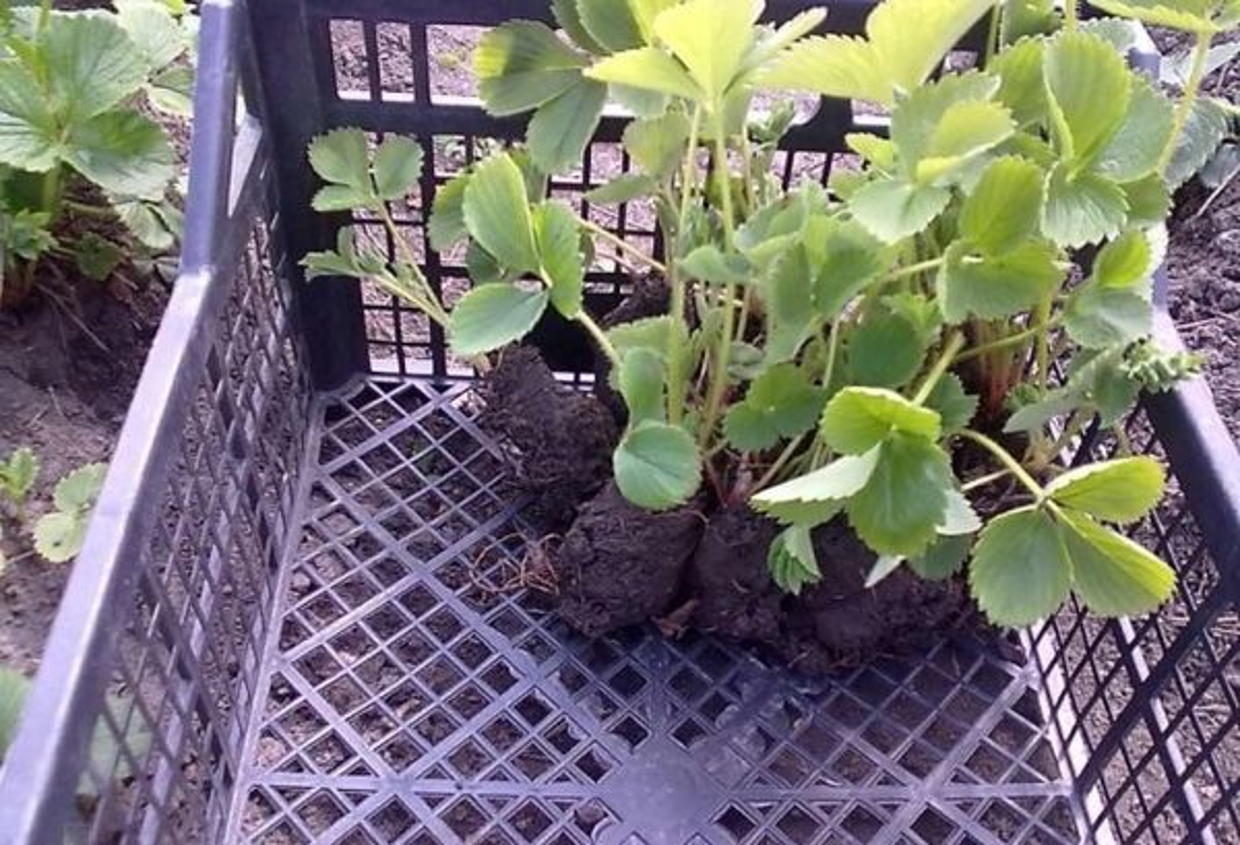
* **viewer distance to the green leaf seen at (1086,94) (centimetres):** 79.1
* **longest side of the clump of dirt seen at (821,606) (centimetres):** 12.9
